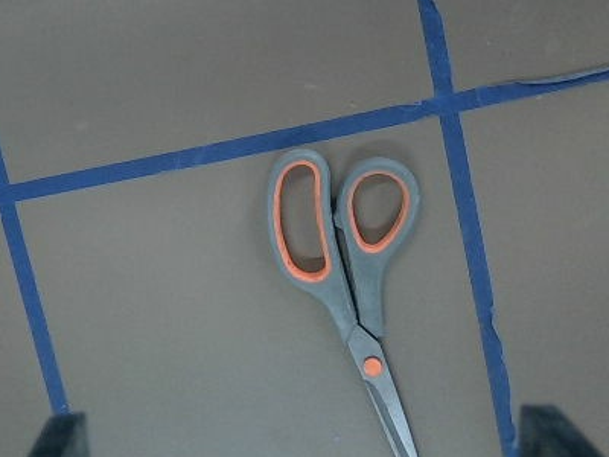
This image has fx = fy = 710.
the scissors near (343, 281) along-axis offset from the fingertips = 20.4 centimetres
lateral gap from the jaws to the scissors near (343, 281) = right by 3.6 centimetres
